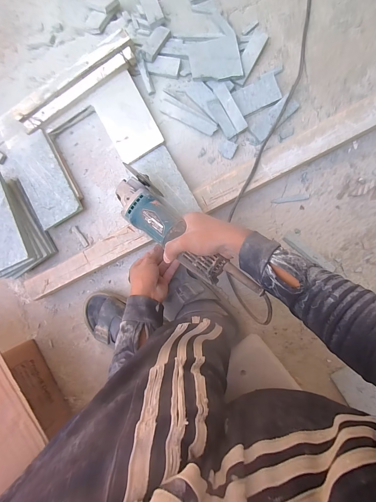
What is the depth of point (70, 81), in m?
0.521
